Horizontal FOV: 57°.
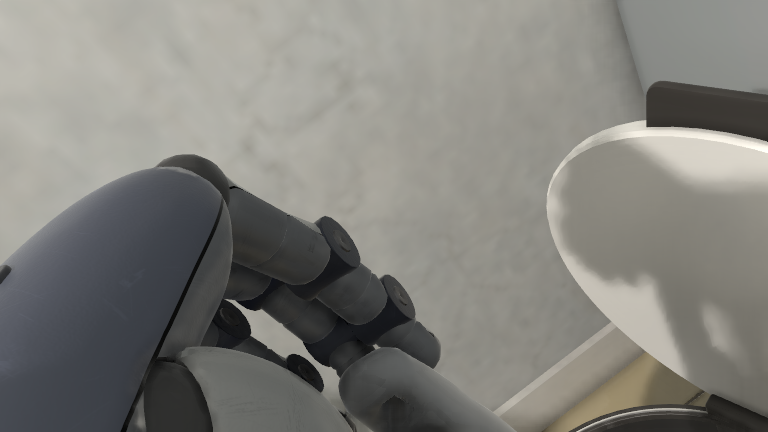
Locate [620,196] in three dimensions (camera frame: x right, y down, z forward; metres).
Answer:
(0.124, -0.010, 0.374)

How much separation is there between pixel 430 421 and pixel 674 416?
37.1cm

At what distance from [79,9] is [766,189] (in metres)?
0.385

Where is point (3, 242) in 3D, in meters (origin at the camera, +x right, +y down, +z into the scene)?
(-0.259, 0.018, 0.485)

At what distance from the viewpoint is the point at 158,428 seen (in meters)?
0.091

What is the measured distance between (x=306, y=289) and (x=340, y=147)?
0.386 meters

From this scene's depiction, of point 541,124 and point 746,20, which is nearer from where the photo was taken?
point 746,20

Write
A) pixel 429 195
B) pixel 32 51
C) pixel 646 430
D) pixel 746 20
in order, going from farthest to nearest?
pixel 429 195
pixel 646 430
pixel 746 20
pixel 32 51

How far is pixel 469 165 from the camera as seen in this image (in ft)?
2.031

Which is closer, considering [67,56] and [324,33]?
[67,56]

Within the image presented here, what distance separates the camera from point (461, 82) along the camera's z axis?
570 millimetres

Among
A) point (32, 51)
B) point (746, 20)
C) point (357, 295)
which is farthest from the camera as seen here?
point (746, 20)

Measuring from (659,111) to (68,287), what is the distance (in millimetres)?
278

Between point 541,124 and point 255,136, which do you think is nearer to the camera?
point 255,136

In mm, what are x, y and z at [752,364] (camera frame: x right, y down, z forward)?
(213, 86, 411)

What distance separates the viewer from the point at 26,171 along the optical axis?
0.466 meters

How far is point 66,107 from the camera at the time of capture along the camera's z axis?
0.455 metres

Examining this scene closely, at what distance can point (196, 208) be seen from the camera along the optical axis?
0.123 meters

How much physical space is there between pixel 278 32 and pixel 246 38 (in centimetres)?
2.2

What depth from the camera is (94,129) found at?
470 mm

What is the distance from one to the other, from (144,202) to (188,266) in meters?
0.015

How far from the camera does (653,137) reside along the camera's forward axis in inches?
12.72

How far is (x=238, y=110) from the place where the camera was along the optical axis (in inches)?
19.86
